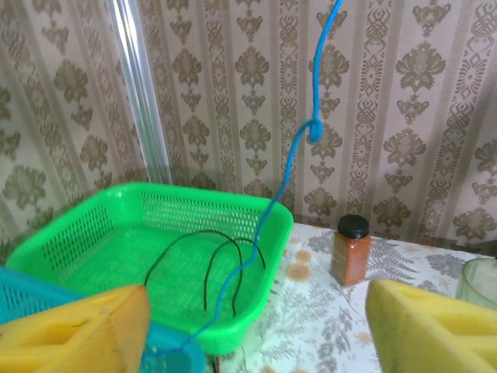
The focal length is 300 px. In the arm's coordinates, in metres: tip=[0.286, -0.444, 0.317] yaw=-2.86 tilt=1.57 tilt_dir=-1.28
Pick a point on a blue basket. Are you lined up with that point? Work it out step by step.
Blue basket: at (26, 295)
Where the gripper would land if it went straight down: below the image
Error right in the image ≈ -0.294 m
Error up in the image ≈ 0.200 m
Image right, in the arm's axes = (cos(yaw), sin(yaw)) = (cos(-2.86), sin(-2.86)) = (-0.961, -0.278)
Image up, in the arm's axes = (-sin(yaw), cos(yaw)) = (0.278, -0.961)
Move = error right × image right + error up × image up = -0.294 × (-0.961, -0.278) + 0.200 × (0.278, -0.961) = (0.338, -0.110) m
Target = tip + move = (0.286, -0.444) + (0.338, -0.110) = (0.624, -0.554) m
Distance to move = √(0.338² + (-0.110)²) = 0.355 m
Lined up (within 0.02 m)? 0.355 ≥ 0.02, so no
